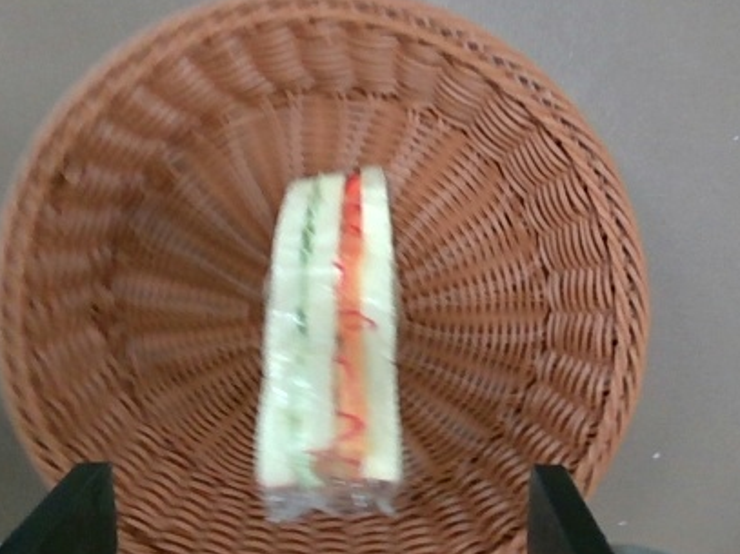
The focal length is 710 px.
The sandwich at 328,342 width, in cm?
5.1 cm
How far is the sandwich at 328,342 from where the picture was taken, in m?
0.260 m
